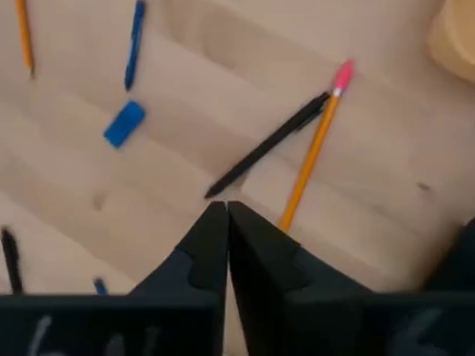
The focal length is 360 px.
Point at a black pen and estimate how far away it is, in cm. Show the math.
Position in the image: (310, 111)
Edge pixels: (205, 195), (328, 96)
Size in the image = sqrt((328 - 205)**2 + (195 - 96)**2) = 158 px
True size ~ 14.0 cm
Depth = focal length * true size / size in the image = 360 * 14.0 / 158 = 31.9 cm
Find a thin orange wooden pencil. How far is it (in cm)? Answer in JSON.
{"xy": [25, 39], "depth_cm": 37.0}
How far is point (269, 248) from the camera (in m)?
0.076
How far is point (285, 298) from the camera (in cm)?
6.3
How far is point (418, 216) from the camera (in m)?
0.294
